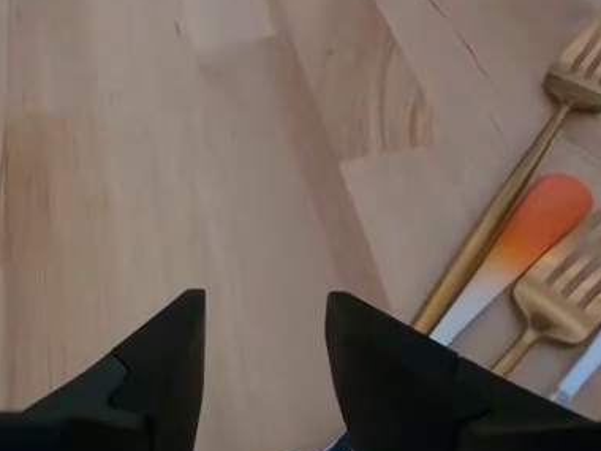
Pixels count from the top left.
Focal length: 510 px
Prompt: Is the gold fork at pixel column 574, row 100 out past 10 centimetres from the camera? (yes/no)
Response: yes

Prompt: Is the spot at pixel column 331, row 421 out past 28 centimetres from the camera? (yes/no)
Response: no

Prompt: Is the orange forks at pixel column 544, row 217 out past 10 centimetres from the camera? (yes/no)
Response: yes

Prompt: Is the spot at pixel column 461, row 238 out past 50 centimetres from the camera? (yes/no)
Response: no

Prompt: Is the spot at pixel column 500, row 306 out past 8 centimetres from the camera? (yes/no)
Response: yes

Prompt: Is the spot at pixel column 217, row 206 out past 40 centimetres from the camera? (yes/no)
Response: no

